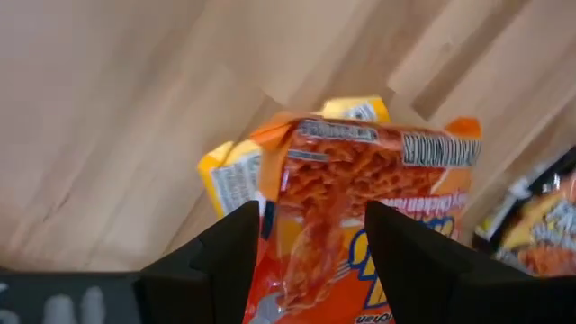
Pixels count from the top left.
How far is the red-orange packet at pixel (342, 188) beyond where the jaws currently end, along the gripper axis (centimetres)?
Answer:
approximately 0.9 cm
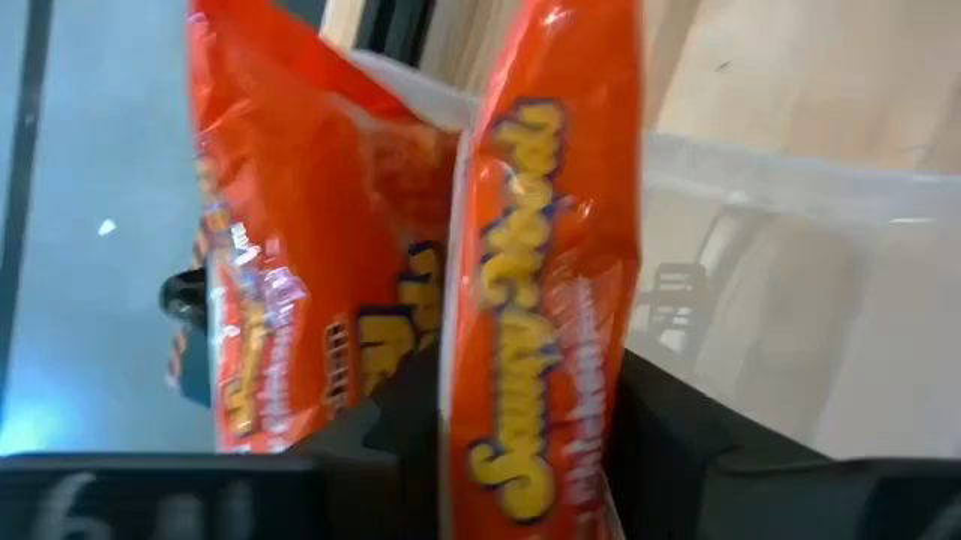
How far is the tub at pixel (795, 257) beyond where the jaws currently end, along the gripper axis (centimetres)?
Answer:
approximately 6.9 cm
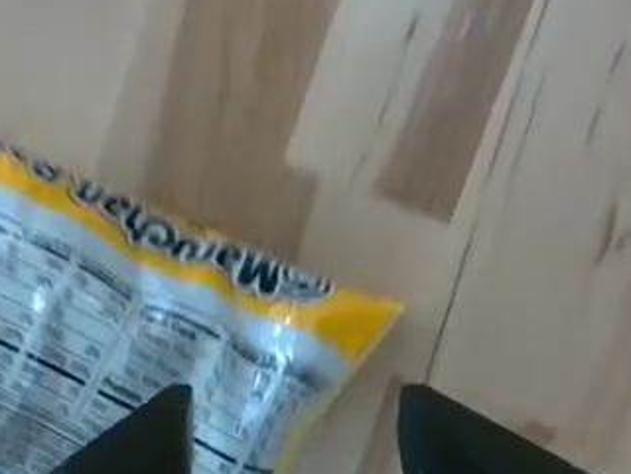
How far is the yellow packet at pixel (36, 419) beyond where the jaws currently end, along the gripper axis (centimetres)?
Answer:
approximately 1.6 cm
